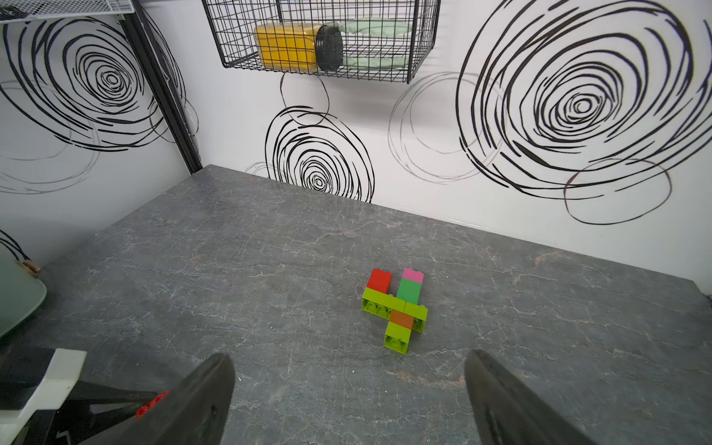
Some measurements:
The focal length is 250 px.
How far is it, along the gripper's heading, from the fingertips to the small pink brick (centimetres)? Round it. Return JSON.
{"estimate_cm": 26}
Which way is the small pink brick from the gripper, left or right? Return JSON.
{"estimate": "right"}
